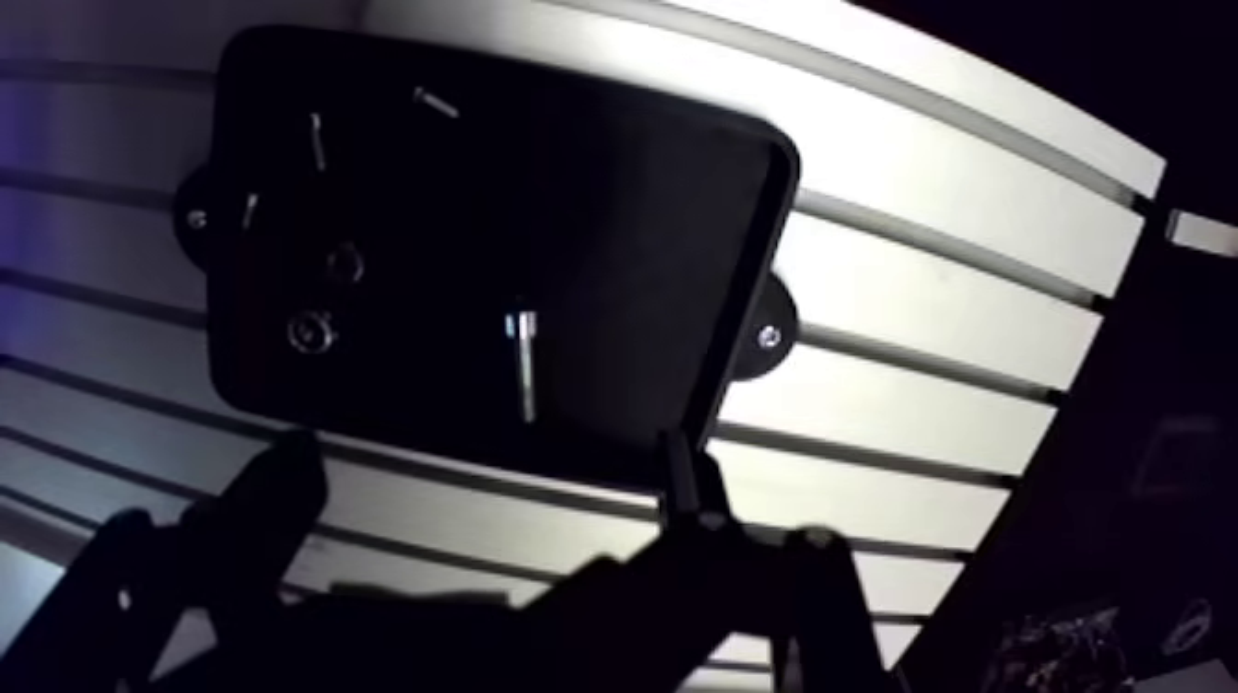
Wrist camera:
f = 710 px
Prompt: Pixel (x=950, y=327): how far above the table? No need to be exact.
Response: 0 inches

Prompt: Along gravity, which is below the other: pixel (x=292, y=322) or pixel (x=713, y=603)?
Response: pixel (x=292, y=322)

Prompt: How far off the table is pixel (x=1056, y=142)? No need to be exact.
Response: 0 inches

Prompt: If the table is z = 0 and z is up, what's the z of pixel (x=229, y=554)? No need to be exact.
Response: 6 inches

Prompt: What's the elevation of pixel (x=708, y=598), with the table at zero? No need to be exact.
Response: 6 inches

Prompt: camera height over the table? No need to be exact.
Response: 9 inches

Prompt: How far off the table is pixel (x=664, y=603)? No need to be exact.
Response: 7 inches

